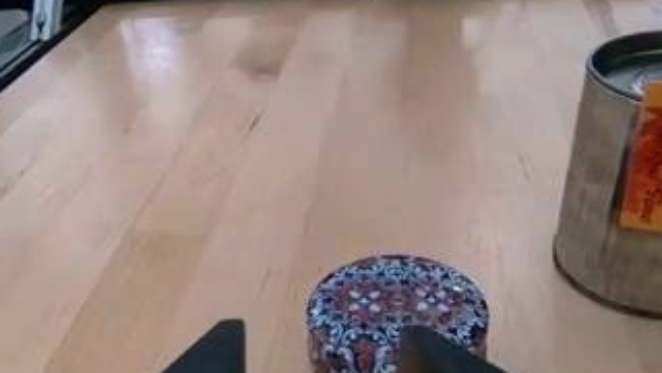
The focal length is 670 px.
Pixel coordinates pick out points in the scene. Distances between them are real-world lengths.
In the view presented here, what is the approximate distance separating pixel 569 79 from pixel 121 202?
0.304 meters

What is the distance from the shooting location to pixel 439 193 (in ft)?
1.201

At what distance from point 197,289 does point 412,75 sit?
0.851 ft

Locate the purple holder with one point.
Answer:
[389,332]

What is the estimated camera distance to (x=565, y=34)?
0.544 m

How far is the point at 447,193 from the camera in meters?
0.366

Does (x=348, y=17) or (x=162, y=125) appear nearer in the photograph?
(x=162, y=125)

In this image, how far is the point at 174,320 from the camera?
0.290 meters

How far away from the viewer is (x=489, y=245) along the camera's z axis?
32.4 cm

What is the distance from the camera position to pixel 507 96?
0.459 m

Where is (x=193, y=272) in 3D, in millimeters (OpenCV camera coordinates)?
(-67, 41, 319)

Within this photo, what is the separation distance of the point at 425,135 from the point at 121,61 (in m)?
0.292

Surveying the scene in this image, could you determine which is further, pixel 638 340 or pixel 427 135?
pixel 427 135

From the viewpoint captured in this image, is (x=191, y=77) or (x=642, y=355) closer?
(x=642, y=355)

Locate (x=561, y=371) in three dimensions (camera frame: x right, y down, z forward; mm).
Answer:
(85, 69, 255)

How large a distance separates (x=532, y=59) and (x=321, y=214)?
0.239m

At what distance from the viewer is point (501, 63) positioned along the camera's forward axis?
0.507 meters

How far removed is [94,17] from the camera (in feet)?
2.254
